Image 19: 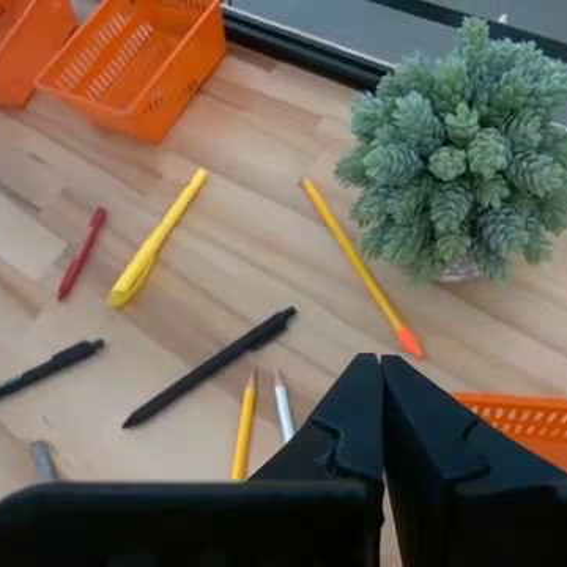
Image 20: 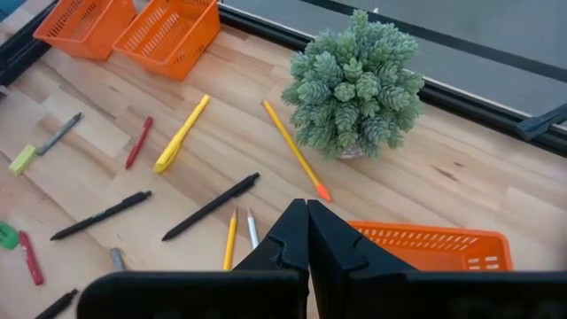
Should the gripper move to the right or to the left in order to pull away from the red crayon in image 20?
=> right
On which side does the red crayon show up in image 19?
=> left
